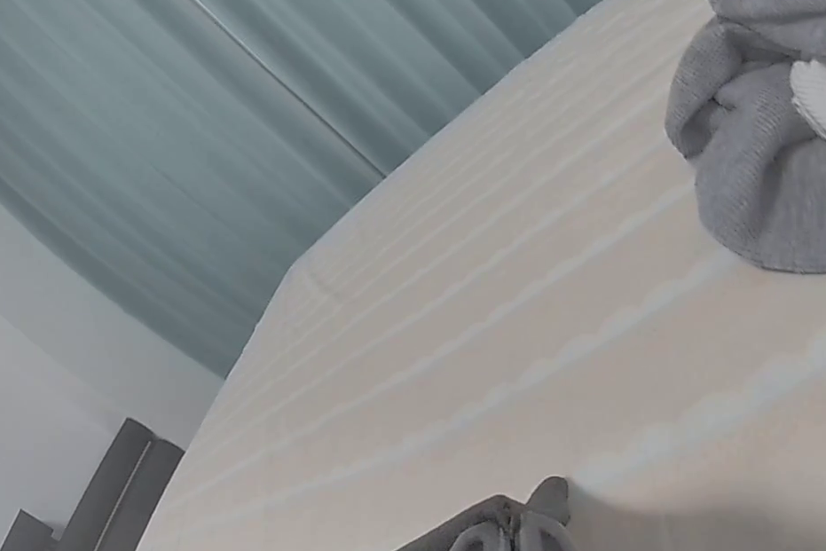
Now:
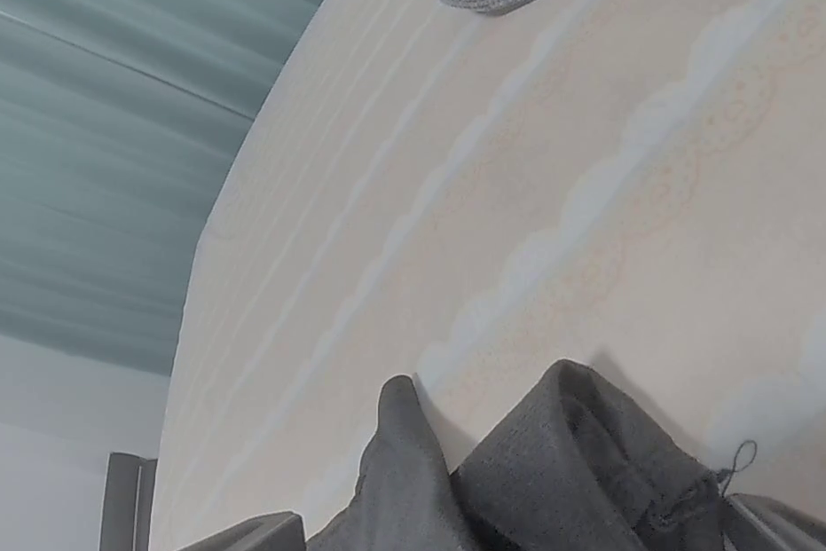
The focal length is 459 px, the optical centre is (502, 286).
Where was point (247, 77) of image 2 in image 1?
[390, 134]
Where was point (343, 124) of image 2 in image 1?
[518, 268]
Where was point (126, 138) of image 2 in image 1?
[257, 145]
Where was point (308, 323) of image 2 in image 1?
[440, 488]
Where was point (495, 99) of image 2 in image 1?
[755, 383]
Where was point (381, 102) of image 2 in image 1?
[579, 277]
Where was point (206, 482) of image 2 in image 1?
[240, 547]
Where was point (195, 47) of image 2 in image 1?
[350, 87]
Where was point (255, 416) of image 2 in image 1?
[333, 533]
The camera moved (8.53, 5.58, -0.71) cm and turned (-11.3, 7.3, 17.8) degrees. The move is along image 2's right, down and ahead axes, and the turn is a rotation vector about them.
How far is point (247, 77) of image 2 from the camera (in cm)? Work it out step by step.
Same point in image 1: (390, 134)
Lens distortion: too large to triangulate
Estimated depth ≈ 124.7 cm
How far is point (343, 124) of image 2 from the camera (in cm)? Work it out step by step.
Same point in image 1: (518, 268)
Lens distortion: too large to triangulate
Estimated depth ≈ 36.7 cm
